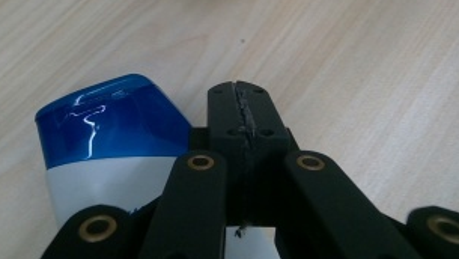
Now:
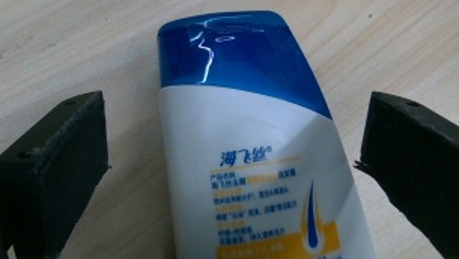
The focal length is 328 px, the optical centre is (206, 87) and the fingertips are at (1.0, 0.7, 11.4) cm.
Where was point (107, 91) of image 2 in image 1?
[8, 189]
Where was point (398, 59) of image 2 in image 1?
[279, 73]
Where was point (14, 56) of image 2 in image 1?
out of view
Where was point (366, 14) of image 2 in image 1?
[238, 40]
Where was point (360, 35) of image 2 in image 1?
[238, 62]
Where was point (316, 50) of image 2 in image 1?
[199, 89]
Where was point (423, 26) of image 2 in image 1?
[296, 34]
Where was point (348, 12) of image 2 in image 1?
[221, 44]
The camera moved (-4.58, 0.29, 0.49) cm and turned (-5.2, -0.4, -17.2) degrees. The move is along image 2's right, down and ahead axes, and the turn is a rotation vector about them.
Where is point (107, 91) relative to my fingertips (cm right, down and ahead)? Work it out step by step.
Match in image 1: (8, 189)
Lens distortion: small
Corrected for the turn = (8, 189) rotated by (5.2, 0.4, 17.2) degrees = (-2, 96)
Parallax in x = -2 − 107 = -109 px
Pixels from centre = -2 − 206 = -208 px
Depth = (focal length × move right − pixels from centre × move ahead) ÷ parallax = (328 × (-4.58) − (-208) × 0.49) ÷ (-109) = (-1502.24 − (-101.92)) ÷ (-109) = -1400.32 ÷ (-109) = 12.8 cm
Right of the camera = (x − centre x) × depth ÷ focal length = (107 − 206) × 12.8 ÷ 328 = -3.9 cm
Down from the camera = (y − centre y) × depth ÷ focal length = (91 − 87) × 12.8 ÷ 328 = 0.2 cm
Offset = (right, down, depth) − fingertips = (-3.9, 0.2, 12.8) − (1.0, 0.7, 11.4) = (-4.9, -0.5, 1.4) cm
Between the fingers? no
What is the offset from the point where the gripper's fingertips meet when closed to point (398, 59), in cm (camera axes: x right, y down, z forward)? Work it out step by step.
Match in image 1: (279, 73)
Lens distortion: small
Corrected for the turn = (279, 73) rotated by (5.2, 0.4, 17.2) degrees = (287, 66)
Parallax in x = 287 − 398 = -111 px
Pixels from centre = 287 − 206 = 81 px
Depth = (focal length × move right − pixels from centre × move ahead) ÷ parallax = (328 × (-4.58) − 81 × 0.49) ÷ (-111) = (-1502.24 − 39.69) ÷ (-111) = -1541.93 ÷ (-111) = 13.9 cm
Right of the camera = (x − centre x) × depth ÷ focal length = (398 − 206) × 13.9 ÷ 328 = 8.1 cm
Down from the camera = (y − centre y) × depth ÷ focal length = (59 − 87) × 13.9 ÷ 328 = -1.2 cm
Offset = (right, down, depth) − fingertips = (8.1, -1.2, 13.9) − (1.0, 0.7, 11.4) = (7.1, -1.9, 2.5) cm
Between the fingers? no
